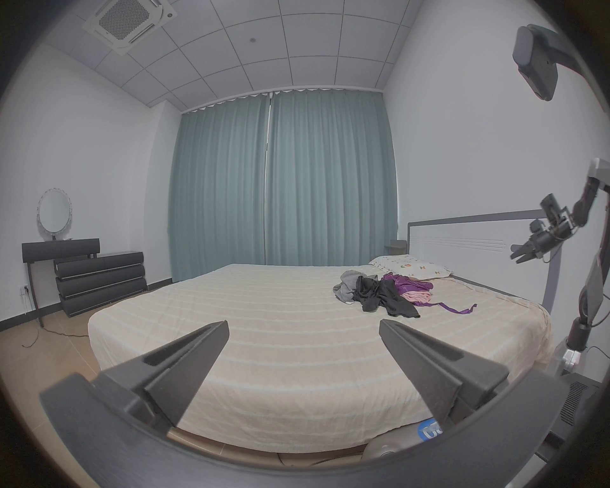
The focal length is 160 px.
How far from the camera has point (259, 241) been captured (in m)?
2.034

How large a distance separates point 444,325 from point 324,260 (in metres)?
1.586

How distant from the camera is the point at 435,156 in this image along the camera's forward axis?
1092 millimetres

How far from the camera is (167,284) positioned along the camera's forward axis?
6.872 feet

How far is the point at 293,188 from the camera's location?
1.965 meters

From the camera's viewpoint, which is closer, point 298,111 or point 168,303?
point 168,303

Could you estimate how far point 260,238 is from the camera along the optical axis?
2.030m

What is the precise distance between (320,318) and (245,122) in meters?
2.596

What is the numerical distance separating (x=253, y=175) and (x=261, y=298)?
1728mm

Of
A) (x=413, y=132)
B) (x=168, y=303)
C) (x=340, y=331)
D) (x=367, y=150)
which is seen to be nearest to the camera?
(x=340, y=331)

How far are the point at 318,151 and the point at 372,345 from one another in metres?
2.104

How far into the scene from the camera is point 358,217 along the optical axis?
1954 millimetres

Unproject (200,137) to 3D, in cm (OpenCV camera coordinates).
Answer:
(-160.7, -164.7, 200.0)

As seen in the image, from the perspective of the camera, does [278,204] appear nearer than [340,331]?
No

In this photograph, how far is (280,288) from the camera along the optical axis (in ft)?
3.113

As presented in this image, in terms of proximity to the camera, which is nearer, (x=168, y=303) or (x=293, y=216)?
(x=168, y=303)

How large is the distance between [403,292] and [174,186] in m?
3.082

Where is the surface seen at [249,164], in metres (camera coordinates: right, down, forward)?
(-0.724, -1.060, 1.980)

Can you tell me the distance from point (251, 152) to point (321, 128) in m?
0.988

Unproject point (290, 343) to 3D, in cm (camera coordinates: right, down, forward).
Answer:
(-4.1, 30.0, 45.2)

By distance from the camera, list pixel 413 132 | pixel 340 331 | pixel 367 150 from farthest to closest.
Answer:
pixel 367 150
pixel 413 132
pixel 340 331

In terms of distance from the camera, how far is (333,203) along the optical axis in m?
1.953

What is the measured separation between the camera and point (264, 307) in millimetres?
699
